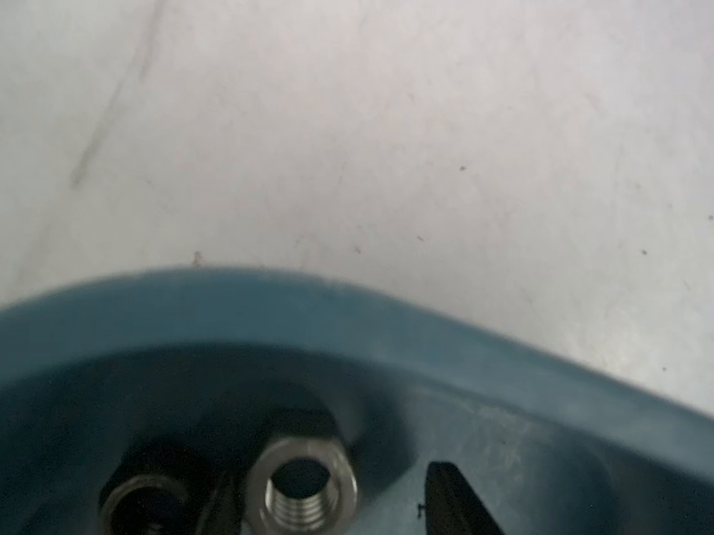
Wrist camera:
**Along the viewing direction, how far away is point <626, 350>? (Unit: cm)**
about 11.6 cm

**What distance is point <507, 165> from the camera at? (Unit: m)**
about 0.104 m

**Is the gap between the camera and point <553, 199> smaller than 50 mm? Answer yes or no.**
no

